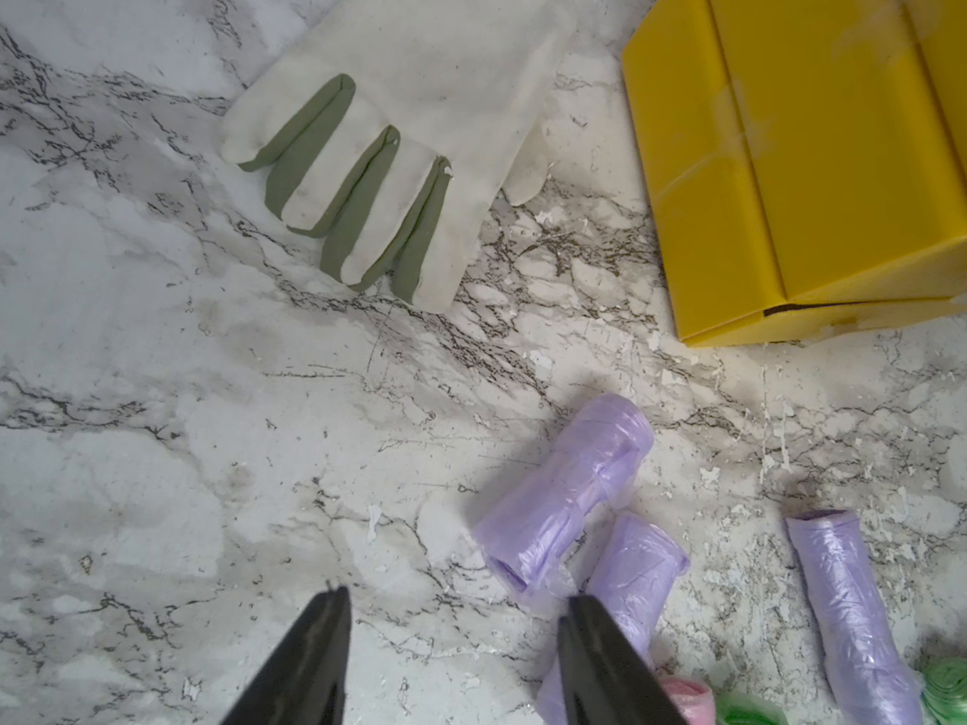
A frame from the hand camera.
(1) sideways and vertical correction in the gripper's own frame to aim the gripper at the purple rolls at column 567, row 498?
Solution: The alignment correction needed for the purple rolls at column 567, row 498 in the tool frame is 5.5 cm to the right and 7.4 cm down.
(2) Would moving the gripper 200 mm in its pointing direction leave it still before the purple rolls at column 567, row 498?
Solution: nope
